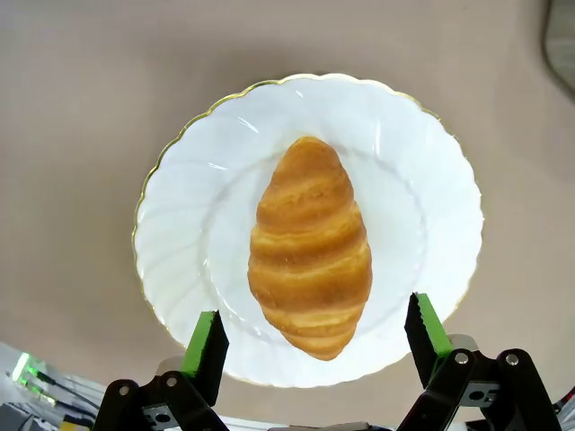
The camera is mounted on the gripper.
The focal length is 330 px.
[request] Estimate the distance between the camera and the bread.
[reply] About 15.8 centimeters
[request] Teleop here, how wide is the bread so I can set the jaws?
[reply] About 6.5 centimeters
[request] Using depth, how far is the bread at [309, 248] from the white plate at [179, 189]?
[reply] About 7.7 centimeters
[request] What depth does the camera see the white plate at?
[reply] About 17.1 centimeters
